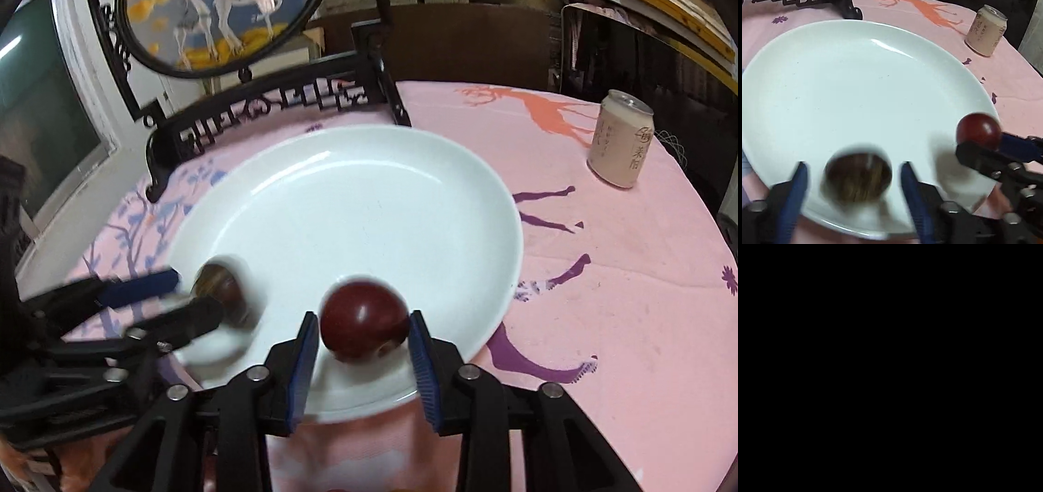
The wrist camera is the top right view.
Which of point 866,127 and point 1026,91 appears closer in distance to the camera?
point 866,127

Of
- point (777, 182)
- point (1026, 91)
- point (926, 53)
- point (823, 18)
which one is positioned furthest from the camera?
point (1026, 91)

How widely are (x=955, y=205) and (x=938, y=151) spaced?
119 millimetres

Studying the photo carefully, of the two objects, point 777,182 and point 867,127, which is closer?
point 777,182

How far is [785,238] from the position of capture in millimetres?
64

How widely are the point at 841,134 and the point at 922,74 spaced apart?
13.6 centimetres

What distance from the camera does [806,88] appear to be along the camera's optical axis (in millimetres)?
197

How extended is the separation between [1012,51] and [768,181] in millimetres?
557

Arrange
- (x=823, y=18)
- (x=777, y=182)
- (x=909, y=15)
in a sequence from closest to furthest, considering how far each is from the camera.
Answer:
(x=777, y=182) → (x=823, y=18) → (x=909, y=15)

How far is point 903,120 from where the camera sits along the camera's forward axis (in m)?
0.211

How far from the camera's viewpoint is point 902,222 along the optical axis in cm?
13.9

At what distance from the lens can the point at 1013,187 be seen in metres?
0.104

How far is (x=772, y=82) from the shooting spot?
0.572ft

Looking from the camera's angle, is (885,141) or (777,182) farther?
(885,141)

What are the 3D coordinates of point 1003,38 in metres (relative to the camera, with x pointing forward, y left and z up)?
(0.493, -0.310, 0.214)

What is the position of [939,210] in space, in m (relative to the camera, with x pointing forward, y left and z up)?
(0.081, -0.020, -0.036)

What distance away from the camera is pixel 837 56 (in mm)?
236

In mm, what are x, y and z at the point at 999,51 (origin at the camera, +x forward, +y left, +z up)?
(427, -250, 154)

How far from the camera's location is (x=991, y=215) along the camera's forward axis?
0.584 ft

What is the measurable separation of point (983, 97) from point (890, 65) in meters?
0.119

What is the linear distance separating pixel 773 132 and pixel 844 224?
0.096m

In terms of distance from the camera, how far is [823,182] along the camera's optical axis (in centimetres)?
14.5

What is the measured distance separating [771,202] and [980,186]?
15.2 cm
